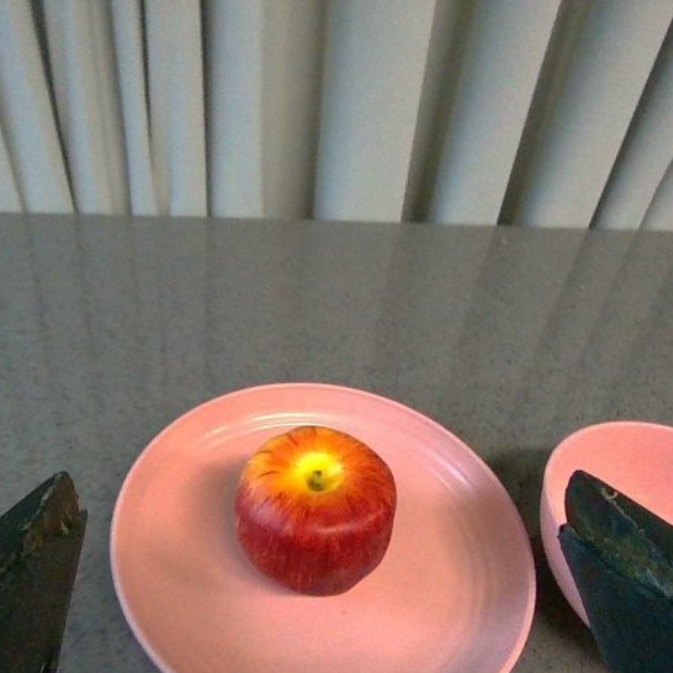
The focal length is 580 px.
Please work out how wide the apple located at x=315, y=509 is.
roughly 6.6 cm
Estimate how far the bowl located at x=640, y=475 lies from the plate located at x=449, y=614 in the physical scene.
roughly 13.3 cm
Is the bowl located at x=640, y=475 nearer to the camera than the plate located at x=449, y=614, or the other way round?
the plate
